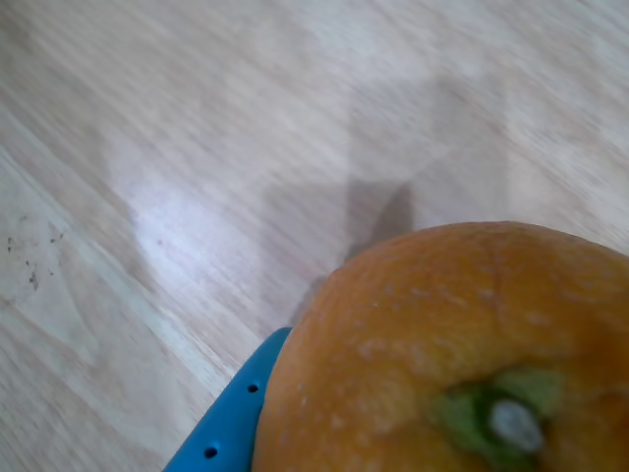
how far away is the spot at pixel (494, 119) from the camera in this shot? The z-distance from the camera to the spot at pixel (494, 119) is 180 mm.
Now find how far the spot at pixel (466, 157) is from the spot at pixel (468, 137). The vector from the spot at pixel (468, 137) to the spot at pixel (466, 157) has a length of 11 mm.
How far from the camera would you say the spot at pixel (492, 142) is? The depth at the spot at pixel (492, 142) is 180 mm.
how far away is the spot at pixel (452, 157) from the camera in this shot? Relative to the camera, the spot at pixel (452, 157) sits at a depth of 182 mm.
